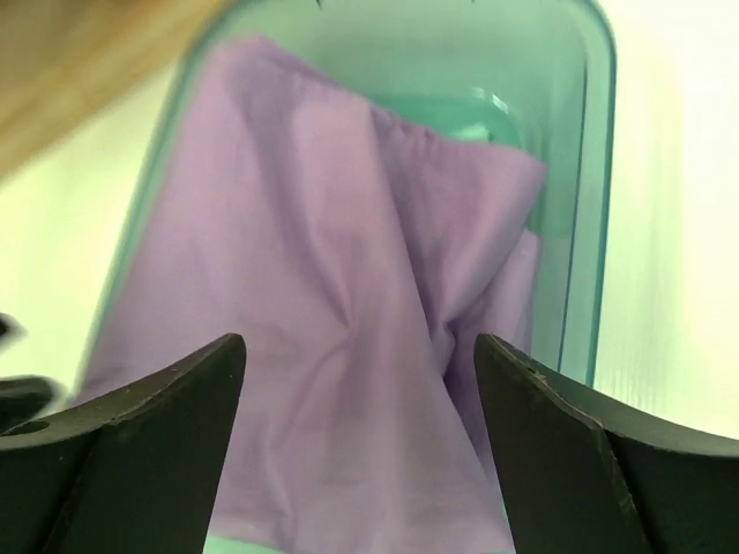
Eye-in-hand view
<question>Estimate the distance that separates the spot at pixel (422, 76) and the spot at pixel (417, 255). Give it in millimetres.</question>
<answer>~156 mm</answer>
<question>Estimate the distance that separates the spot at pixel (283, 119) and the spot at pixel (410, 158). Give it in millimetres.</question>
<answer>~78 mm</answer>
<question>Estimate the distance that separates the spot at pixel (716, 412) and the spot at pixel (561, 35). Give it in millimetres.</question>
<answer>~224 mm</answer>
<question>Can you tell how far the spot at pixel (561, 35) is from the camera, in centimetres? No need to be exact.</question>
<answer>~25 cm</answer>
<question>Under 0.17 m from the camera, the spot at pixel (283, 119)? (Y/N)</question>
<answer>N</answer>
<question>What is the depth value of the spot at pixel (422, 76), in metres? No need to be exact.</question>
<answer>~0.32 m</answer>
